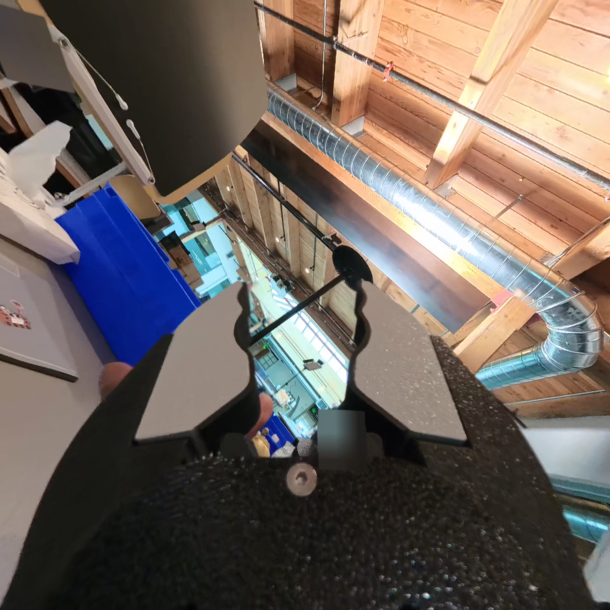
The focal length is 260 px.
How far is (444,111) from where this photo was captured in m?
2.223

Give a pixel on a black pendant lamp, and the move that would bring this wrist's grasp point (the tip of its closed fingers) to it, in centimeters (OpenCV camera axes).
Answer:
[351,269], offset (33.8, -24.8, 171.1)

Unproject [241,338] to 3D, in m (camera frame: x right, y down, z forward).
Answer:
(-0.025, 0.013, 0.103)

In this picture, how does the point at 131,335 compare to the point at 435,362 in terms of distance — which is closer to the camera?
the point at 435,362

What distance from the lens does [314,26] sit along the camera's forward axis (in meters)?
2.727

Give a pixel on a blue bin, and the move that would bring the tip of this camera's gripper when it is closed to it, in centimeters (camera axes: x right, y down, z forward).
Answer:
(125, 274), offset (-22.2, -2.8, 17.5)

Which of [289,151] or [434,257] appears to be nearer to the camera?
[434,257]

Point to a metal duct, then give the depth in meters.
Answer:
(429, 211), 1.965 meters

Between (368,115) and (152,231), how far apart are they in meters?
2.676

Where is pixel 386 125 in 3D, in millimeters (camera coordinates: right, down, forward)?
(863, -1907, 2721)

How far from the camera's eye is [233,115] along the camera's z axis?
0.591 meters

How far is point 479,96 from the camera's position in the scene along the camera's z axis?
167.2 centimetres

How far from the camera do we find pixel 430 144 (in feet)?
8.089

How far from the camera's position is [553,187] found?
6.381 feet

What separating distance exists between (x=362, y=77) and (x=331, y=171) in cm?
85.5

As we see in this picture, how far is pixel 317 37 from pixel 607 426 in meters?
4.160

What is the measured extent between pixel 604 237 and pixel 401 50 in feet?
7.052

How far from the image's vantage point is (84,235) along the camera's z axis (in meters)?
0.334

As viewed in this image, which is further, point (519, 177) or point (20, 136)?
point (519, 177)

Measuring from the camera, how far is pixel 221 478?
0.160 feet
